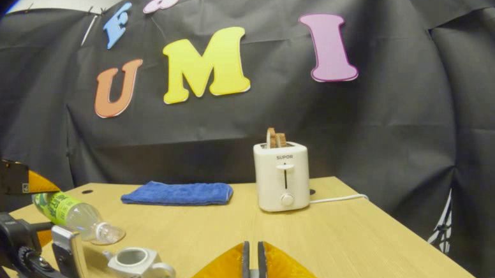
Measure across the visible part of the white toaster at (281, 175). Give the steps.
Real size ≈ 12.1 cm
Edges: (255, 178), (308, 174)
Apparent size = √((308 - 255)² + (178 - 174)²) = 53 px
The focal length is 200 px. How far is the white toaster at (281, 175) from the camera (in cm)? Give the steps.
Distance from the camera = focal length × real size / apparent size = 200 × 12.1 / 53 = 45.7 cm
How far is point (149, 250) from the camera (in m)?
0.205
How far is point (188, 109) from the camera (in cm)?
71.9
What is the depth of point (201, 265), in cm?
26.0
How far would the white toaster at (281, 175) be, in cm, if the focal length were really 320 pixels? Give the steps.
Distance from the camera = focal length × real size / apparent size = 320 × 12.1 / 53 = 73.1 cm
